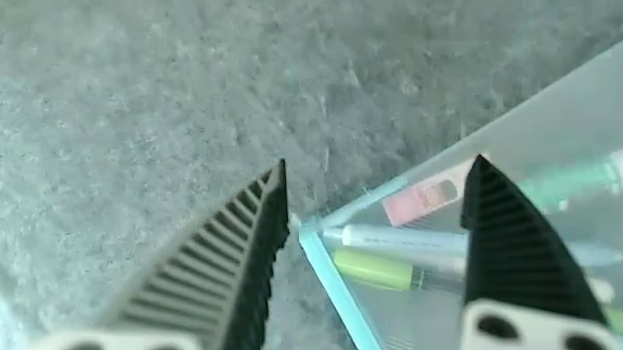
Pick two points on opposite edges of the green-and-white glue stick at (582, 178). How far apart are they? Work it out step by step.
True size ≈ 1.7 cm
Edges: (578, 162), (588, 196)
Size in pixels = √((588 - 578)² + (196 - 162)²) = 35 px
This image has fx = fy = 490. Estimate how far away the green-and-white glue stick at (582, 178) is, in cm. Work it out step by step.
Depth = focal length · true size / size in pixels = 490 · 1.7 / 35 = 23.8 cm
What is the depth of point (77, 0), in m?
0.325
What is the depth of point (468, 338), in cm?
7.2
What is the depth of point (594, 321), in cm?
7.6
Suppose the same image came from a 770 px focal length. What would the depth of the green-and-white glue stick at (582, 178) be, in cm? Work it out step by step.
Depth = focal length · true size / size in pixels = 770 · 1.7 / 35 = 37.4 cm
